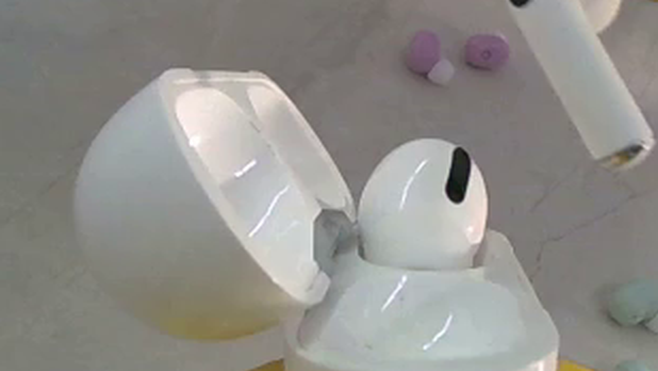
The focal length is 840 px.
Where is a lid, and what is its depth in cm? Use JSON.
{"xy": [207, 182], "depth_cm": 5.5}
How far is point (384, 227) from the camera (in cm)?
8.2
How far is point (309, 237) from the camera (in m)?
0.07
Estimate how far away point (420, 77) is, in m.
0.38
